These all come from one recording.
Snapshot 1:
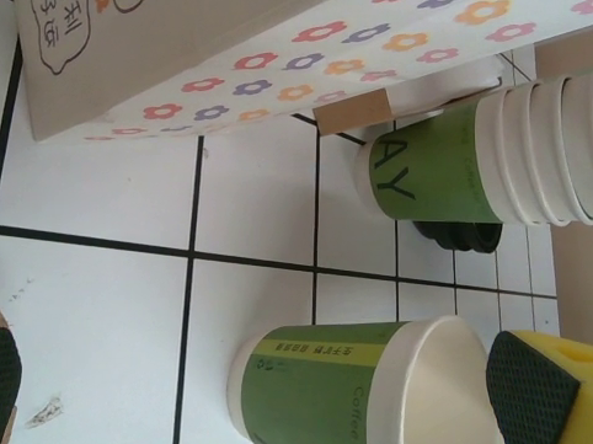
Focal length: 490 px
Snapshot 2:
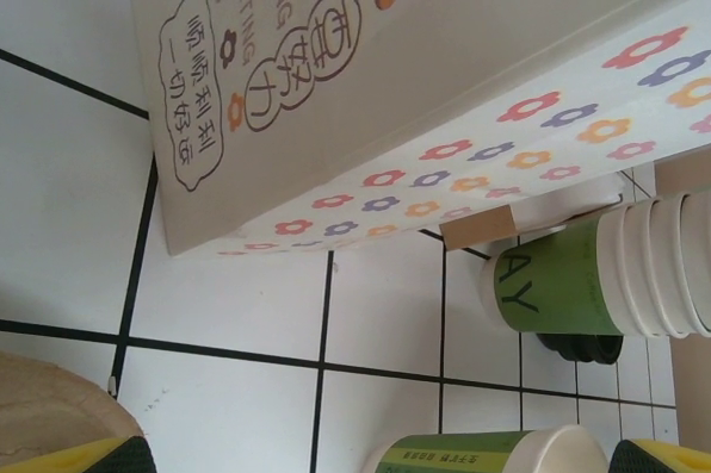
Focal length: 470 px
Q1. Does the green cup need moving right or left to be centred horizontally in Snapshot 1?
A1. left

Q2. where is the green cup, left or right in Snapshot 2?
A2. right

